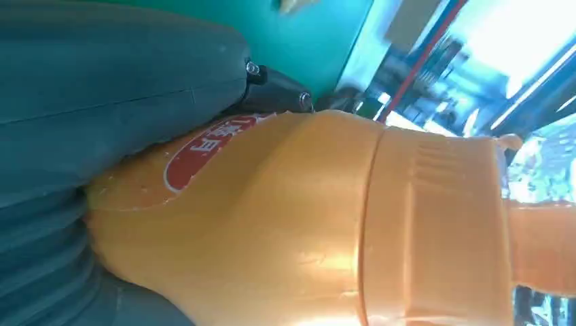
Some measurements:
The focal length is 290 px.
- What's the extra depth of point column 355, row 96 beyond point column 327, row 100? [cm]
= 15.8
- What's the distance between point column 327, row 100 and point column 355, row 96? [cm]
= 20.6
